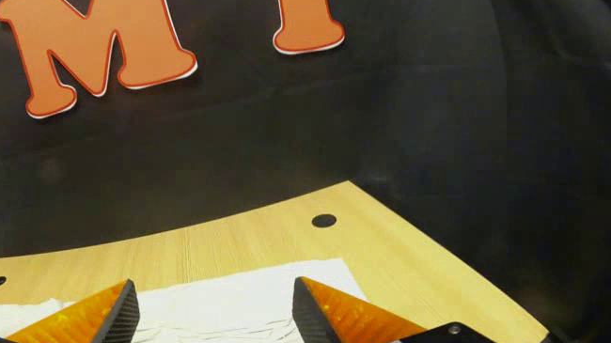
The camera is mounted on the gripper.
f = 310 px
Q1. depth of the light wooden table @ (402, 261)
A1. roughly 19.8 inches

Q2. depth of the surface at (289, 116)
A2. roughly 26.2 inches

Q3. depth of the surface at (125, 30)
A3. roughly 16.2 inches

